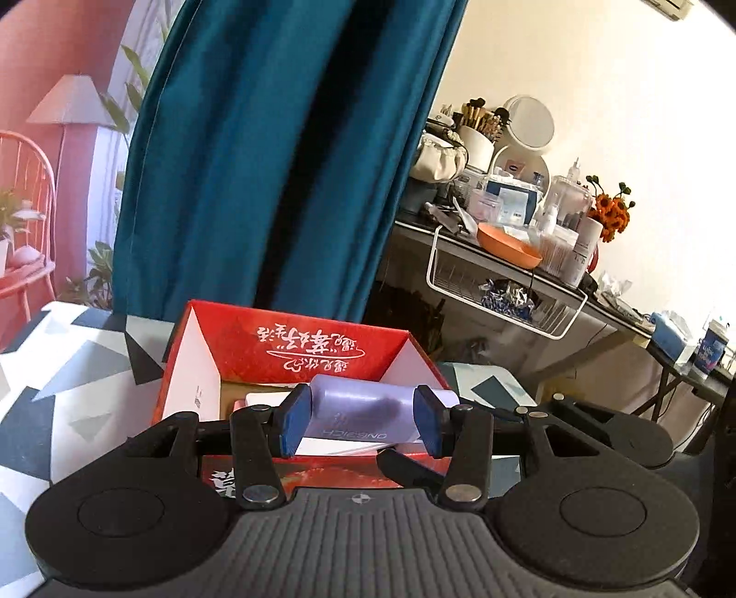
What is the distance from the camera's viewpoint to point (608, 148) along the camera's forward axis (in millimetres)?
857

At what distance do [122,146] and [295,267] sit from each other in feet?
2.186

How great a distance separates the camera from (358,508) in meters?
0.056

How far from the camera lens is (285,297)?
22.90 inches

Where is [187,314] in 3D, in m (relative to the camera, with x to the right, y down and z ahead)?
(-0.200, 0.005, 0.360)

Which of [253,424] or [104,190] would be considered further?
[104,190]

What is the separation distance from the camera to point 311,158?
1.566ft

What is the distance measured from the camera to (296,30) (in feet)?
1.038

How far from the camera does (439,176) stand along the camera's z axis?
0.659 metres

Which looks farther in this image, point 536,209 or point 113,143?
point 536,209

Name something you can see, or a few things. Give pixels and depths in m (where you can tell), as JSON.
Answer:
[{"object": "open red strawberry box", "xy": [321, 345], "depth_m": 0.456}, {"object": "teal curtain", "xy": [285, 161], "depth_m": 0.439}, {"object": "white wire basket", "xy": [506, 294]}]

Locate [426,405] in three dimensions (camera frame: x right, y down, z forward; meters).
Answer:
(0.024, 0.036, 0.126)

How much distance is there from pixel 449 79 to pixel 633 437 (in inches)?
43.88

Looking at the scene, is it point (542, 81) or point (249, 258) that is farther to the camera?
point (542, 81)

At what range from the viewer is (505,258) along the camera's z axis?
61.2 centimetres

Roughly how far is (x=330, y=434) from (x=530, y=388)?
1.151 meters

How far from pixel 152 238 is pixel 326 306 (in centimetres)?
32.1

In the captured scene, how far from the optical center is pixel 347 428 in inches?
5.90
